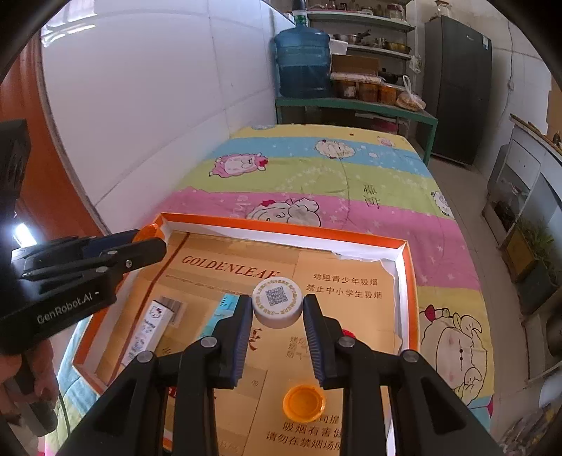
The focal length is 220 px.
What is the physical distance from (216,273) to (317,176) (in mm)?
229

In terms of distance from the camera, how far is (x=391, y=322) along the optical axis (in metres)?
0.17

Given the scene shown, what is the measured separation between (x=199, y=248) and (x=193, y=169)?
0.892ft

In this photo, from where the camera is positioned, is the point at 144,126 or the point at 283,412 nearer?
the point at 283,412

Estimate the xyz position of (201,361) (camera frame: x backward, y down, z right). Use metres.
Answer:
(-0.067, 0.043, -0.029)

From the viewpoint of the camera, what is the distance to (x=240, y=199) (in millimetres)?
315

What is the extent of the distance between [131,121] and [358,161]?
0.42 meters

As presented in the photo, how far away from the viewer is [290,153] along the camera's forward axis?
415mm

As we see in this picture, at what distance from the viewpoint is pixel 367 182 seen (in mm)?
326

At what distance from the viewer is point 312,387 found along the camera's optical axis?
5.22 inches

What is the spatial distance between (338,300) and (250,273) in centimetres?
9.2

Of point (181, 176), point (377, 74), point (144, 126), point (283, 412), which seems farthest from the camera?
point (377, 74)

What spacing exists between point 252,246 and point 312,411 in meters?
0.18

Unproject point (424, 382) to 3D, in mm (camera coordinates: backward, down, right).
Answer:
(-51, 48, 51)

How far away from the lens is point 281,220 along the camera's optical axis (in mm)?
273

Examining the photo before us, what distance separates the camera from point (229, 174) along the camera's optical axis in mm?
375

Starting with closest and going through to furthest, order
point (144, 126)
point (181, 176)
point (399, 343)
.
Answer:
point (399, 343) < point (144, 126) < point (181, 176)

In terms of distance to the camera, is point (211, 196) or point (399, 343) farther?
point (211, 196)

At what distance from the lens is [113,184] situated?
250 millimetres

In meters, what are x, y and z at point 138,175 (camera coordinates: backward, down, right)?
(-0.298, -0.118, -0.239)

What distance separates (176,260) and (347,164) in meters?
0.33

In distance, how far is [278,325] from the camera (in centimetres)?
11.5
